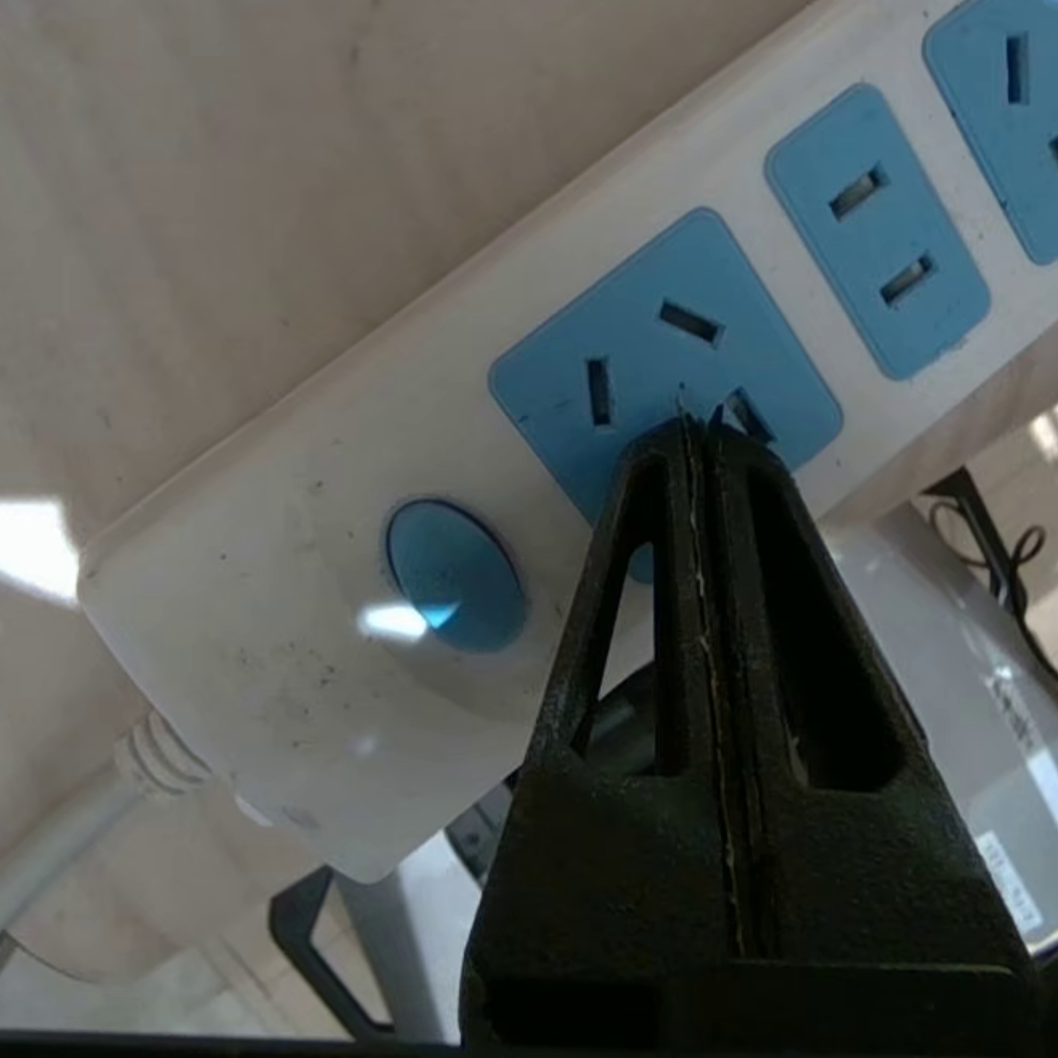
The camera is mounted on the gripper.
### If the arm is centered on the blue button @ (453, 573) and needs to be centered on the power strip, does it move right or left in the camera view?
right

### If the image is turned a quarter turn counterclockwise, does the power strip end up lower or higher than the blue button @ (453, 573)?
higher

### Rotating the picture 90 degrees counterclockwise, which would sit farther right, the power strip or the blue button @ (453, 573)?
the blue button

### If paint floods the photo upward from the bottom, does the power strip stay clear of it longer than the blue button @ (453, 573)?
yes

